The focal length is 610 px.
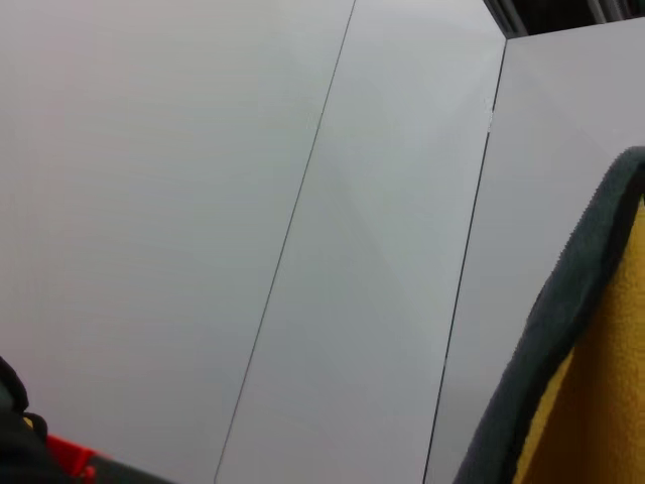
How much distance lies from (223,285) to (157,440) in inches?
5.82

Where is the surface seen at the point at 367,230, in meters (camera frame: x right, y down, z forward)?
(0.067, -0.019, 0.790)

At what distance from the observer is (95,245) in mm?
480

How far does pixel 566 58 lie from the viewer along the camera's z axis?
110.7cm

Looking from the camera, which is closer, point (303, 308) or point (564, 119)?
point (303, 308)

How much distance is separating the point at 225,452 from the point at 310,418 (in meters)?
0.127

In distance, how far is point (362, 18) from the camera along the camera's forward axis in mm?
803

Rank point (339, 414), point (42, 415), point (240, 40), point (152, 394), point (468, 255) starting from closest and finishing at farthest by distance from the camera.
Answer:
point (42, 415)
point (152, 394)
point (240, 40)
point (339, 414)
point (468, 255)

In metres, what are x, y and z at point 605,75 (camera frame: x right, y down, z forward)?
(0.492, -0.290, 1.055)

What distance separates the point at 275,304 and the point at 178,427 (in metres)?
0.162

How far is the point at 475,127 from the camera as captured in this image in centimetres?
107.3

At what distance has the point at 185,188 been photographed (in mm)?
554

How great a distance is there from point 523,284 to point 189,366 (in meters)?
0.595

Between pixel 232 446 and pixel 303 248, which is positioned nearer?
pixel 232 446

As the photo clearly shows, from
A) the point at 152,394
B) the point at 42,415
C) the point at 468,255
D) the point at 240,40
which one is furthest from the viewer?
the point at 468,255

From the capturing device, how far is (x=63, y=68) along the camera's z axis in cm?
46.8

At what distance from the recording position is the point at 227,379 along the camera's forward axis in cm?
58.2

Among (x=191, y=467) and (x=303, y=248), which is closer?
(x=191, y=467)

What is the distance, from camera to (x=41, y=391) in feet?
1.448

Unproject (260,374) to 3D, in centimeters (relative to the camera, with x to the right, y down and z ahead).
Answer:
(-5.5, 13.0, 61.7)

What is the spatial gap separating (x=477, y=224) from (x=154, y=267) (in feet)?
2.173

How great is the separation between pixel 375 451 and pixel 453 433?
175mm

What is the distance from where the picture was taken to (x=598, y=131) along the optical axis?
1.012m
